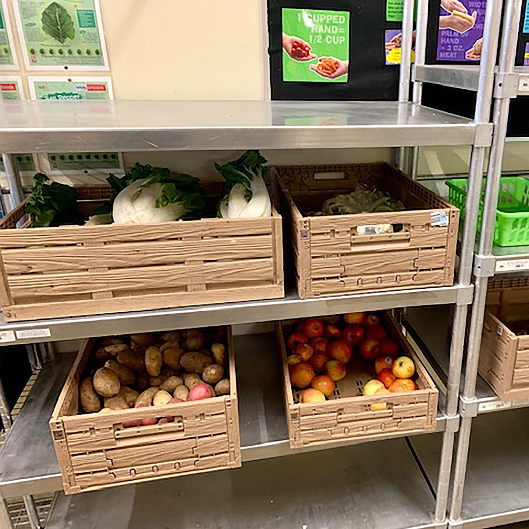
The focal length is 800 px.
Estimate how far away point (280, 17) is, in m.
2.20
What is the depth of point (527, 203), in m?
2.34
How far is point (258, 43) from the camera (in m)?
2.22
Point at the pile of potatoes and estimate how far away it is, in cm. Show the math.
Position in the image: (156, 371)
Edge pixels: (81, 386), (227, 357)
Apparent size = √((227 − 81)² + (386 − 357)²) = 149 px
Physical size ≈ 38.9 cm
Depth = focal length × physical size / apparent size = 800 × 38.9 / 149 = 208.9 cm
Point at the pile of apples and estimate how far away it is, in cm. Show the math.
Position in the image: (336, 352)
Edge pixels: (288, 353), (414, 362)
Apparent size = √((414 − 288)² + (362 − 353)²) = 126 px
Physical size ≈ 35.7 cm
Depth = focal length × physical size / apparent size = 800 × 35.7 / 126 = 226.7 cm
